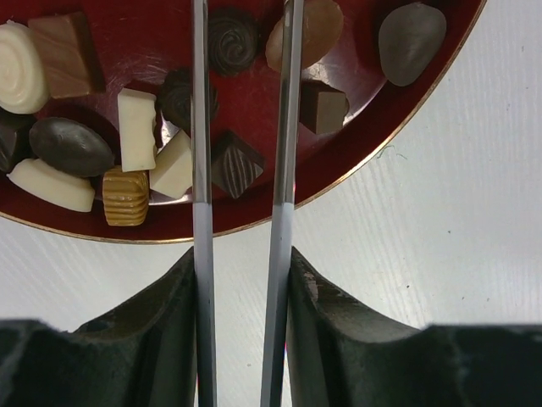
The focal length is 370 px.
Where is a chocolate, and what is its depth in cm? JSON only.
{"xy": [61, 31], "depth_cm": 15.1}
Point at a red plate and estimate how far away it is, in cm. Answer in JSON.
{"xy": [141, 29], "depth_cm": 16.6}
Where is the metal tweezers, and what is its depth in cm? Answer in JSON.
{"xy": [283, 203], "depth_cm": 11.3}
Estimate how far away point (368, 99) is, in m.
0.188
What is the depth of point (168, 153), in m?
0.176
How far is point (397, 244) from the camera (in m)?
0.237
